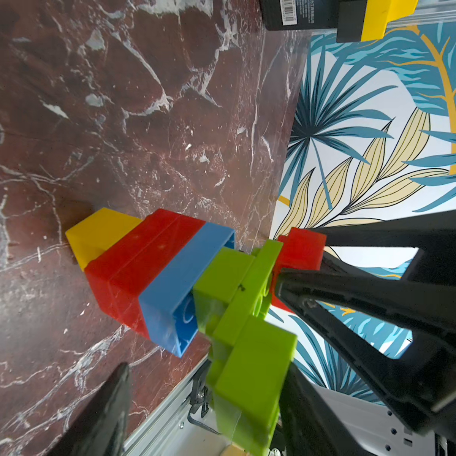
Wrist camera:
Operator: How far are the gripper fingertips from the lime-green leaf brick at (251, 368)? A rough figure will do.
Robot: 2 cm
